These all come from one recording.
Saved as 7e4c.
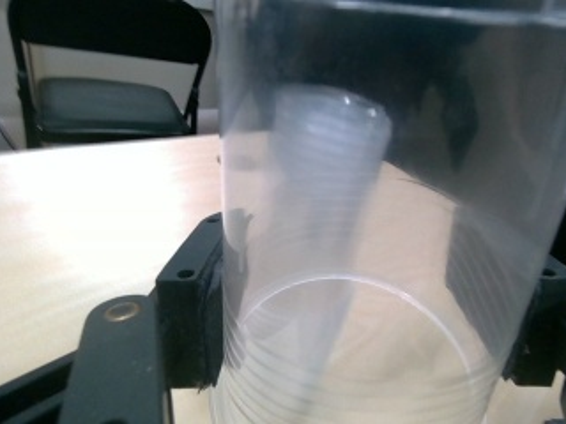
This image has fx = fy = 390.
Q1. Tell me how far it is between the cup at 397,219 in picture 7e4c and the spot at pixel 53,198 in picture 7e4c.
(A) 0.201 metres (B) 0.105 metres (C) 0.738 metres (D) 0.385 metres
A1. D

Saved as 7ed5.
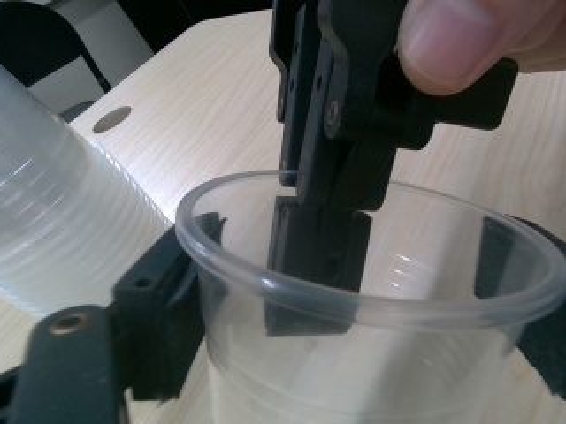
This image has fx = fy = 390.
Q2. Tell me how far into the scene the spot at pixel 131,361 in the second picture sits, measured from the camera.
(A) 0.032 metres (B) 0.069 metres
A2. B

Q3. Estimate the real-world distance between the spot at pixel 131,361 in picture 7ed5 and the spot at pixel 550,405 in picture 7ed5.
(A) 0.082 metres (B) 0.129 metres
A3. B

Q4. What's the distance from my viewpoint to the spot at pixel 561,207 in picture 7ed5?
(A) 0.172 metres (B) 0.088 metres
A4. A

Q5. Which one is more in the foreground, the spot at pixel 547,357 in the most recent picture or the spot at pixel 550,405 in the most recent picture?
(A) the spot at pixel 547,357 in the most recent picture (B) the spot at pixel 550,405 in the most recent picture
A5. A

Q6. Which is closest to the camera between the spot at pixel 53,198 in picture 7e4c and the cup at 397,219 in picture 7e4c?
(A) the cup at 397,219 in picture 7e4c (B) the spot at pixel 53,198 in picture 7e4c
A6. A

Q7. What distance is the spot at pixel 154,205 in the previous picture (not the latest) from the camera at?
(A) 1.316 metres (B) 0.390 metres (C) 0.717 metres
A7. B

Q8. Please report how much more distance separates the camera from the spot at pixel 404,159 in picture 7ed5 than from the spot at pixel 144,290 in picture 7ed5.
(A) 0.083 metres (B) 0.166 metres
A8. B

